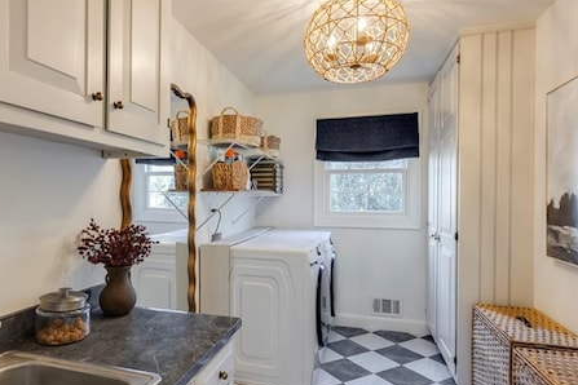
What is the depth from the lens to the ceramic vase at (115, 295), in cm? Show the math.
Opposite edges: (118, 267), (117, 317)
Real size parallel to the image plane ≈ 19.4 cm
Apparent size = √((118 − 117)² + (317 − 267)²) = 50 px
Focal length ≈ 360 px
Distance from the camera = focal length × real size ÷ apparent size = 360 × 19.4 ÷ 50 = 139.7 cm
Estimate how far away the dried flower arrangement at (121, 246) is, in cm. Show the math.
Opposite edges: (79, 235), (156, 243)
Real size parallel to the image plane ≈ 30.1 cm
Apparent size = √((156 − 79)² + (243 − 235)²) = 77 px
Distance from the camera = focal length × real size ÷ apparent size = 360 × 30.1 ÷ 77 = 140.7 cm
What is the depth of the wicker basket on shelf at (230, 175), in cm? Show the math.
Opposite edges: (211, 175), (249, 175)
Real size parallel to the image plane ≈ 26.9 cm
Apparent size = 249 − 211 = 38 px
Distance from the camera = focal length × real size ÷ apparent size = 360 × 26.9 ÷ 38 = 254.8 cm
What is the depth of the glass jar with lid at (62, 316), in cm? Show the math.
Opposite edges: (62, 287), (62, 345)
Real size parallel to the image plane ≈ 18.4 cm
Apparent size = 345 − 287 = 58 px
Distance from the camera = focal length × real size ÷ apparent size = 360 × 18.4 ÷ 58 = 114.2 cm
